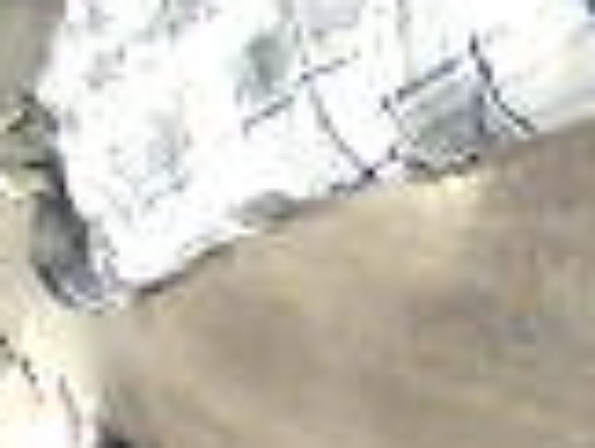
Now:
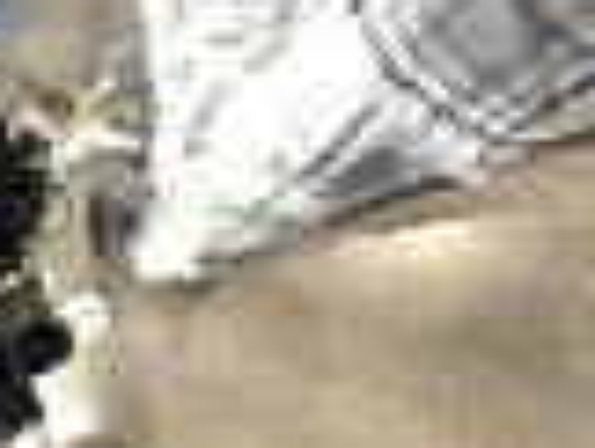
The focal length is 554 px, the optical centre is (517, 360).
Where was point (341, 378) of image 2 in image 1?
out of view
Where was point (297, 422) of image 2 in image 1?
out of view
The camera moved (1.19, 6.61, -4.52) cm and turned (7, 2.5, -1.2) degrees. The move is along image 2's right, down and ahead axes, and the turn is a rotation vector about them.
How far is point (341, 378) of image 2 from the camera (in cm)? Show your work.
In image 1: out of view, so can't triangulate
Depth ≈ 30.2 cm
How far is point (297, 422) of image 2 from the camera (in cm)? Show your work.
In image 1: out of view, so can't triangulate
Depth ≈ 33.7 cm
